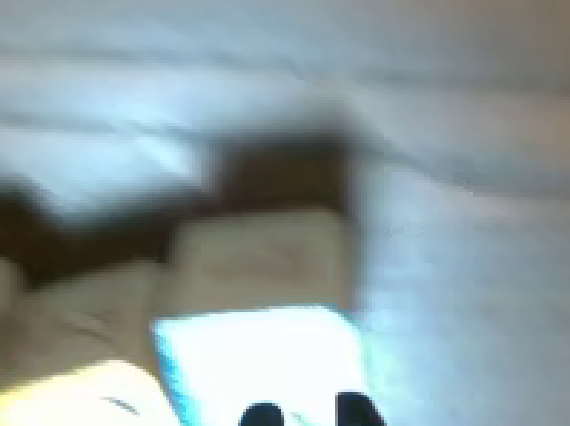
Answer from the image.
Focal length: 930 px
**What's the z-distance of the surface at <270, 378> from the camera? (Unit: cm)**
roughly 15.3 cm

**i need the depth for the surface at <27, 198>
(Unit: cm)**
roughly 17.2 cm

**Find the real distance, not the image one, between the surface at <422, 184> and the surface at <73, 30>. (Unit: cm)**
roughly 6.7 cm

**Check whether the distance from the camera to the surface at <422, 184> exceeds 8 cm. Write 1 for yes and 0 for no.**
1

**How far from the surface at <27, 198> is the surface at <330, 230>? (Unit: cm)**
roughly 5.6 cm

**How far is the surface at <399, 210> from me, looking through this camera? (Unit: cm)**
roughly 17.2 cm

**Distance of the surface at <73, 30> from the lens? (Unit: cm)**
roughly 15.5 cm

